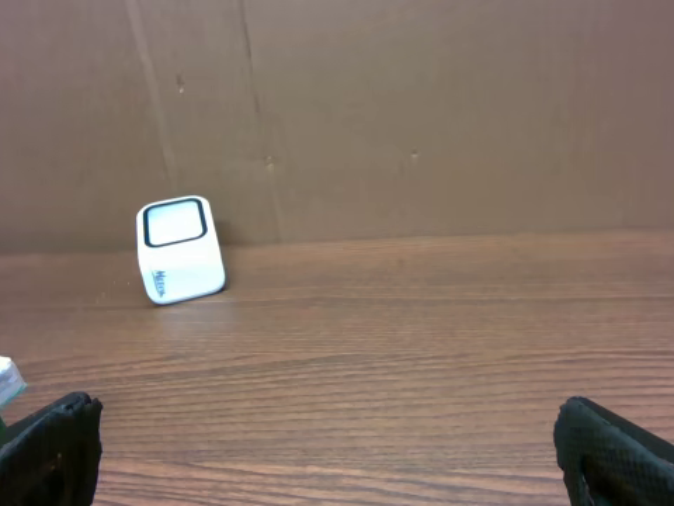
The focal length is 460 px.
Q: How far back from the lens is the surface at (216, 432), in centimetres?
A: 34.3 centimetres
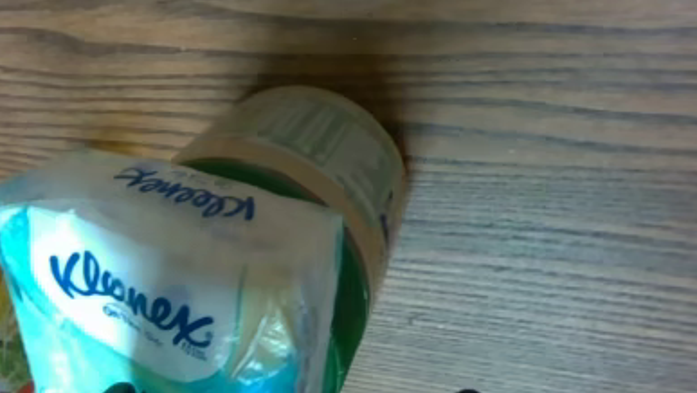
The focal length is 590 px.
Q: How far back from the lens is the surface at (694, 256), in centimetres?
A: 17.7 centimetres
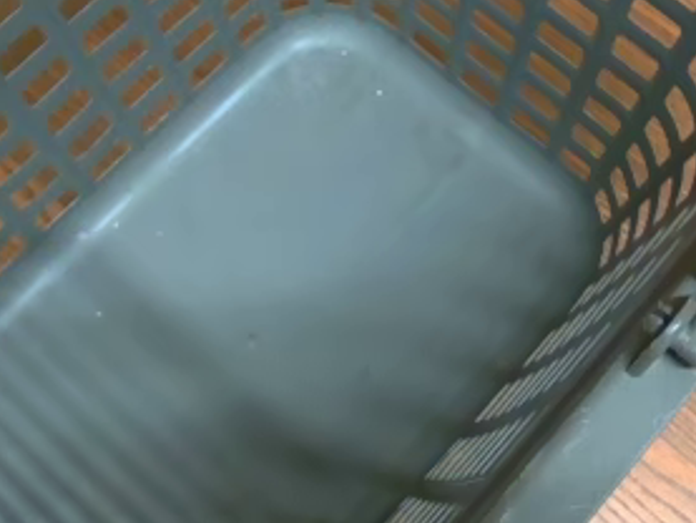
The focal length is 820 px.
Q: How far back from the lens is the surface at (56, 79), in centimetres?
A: 39.1 centimetres
